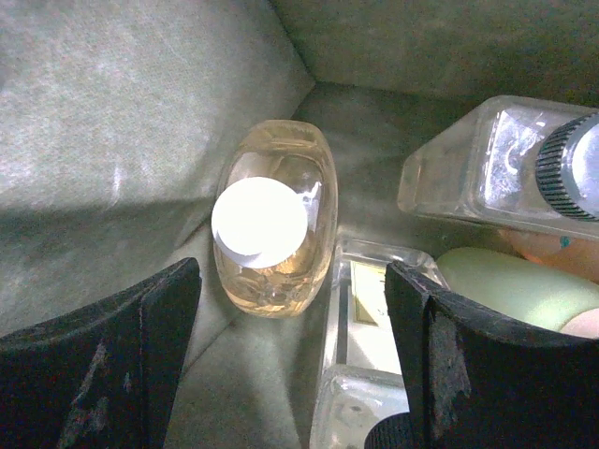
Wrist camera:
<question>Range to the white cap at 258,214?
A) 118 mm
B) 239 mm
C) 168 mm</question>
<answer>A</answer>
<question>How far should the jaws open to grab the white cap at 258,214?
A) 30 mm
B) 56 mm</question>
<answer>A</answer>
